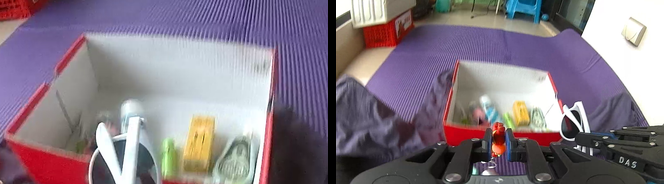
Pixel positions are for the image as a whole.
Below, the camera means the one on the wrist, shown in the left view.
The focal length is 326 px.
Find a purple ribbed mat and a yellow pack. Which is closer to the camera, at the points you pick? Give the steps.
Purple ribbed mat: pixel (220, 2), depth ≈ 76.0 cm
Yellow pack: pixel (200, 147), depth ≈ 38.3 cm
Compare the depths: 38.3 < 76.0
Closer to the camera: yellow pack
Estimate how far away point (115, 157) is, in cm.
14.7
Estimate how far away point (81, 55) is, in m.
0.47
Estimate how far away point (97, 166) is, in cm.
15.1
